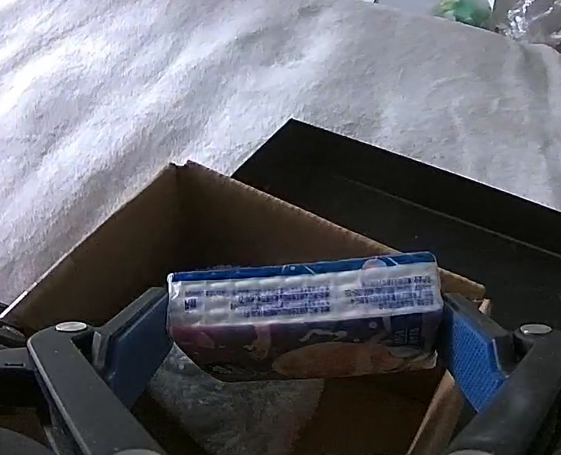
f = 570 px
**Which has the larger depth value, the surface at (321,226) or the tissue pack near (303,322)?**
The surface at (321,226)

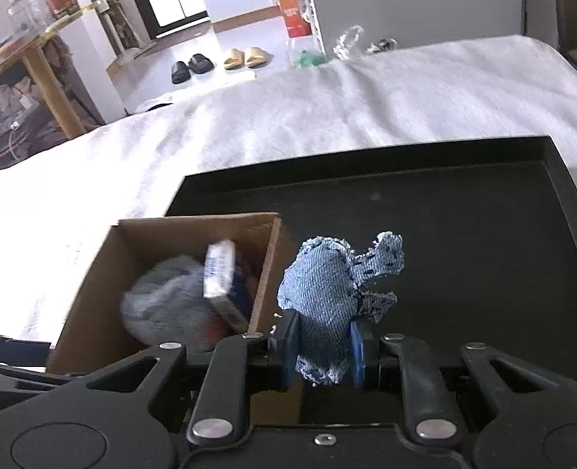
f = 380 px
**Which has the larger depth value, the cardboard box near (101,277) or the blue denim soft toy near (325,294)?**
The cardboard box

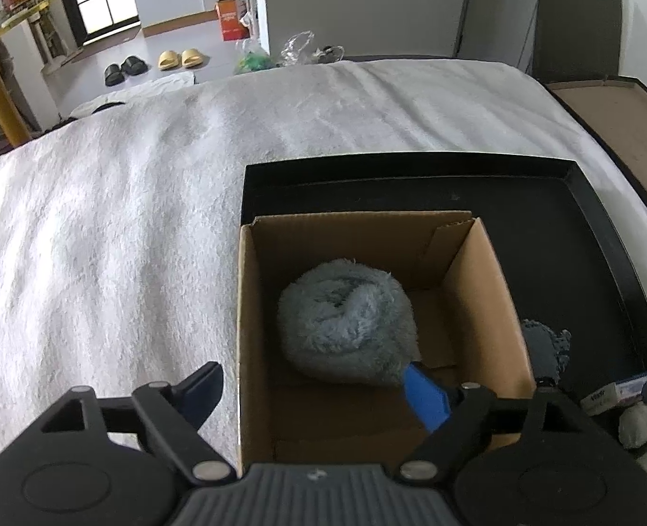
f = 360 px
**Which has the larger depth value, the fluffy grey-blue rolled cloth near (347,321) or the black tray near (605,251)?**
The black tray

